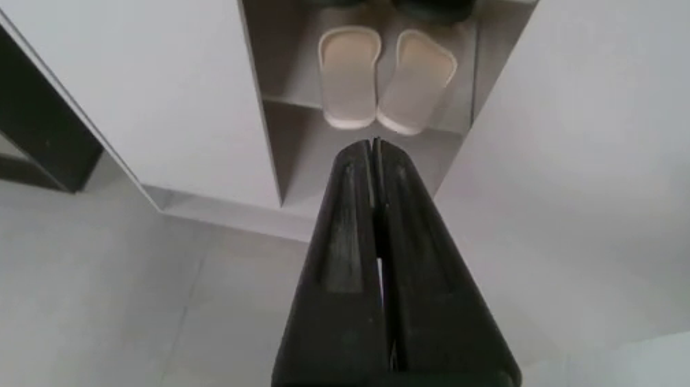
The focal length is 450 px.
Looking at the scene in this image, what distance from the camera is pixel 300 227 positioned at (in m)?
0.909

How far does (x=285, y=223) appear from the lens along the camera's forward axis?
908 millimetres

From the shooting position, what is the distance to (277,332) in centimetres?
85.9

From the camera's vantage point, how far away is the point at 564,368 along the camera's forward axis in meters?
0.821

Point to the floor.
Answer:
(67, 304)

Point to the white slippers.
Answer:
[349, 71]

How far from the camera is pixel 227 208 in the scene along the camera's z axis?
3.000ft
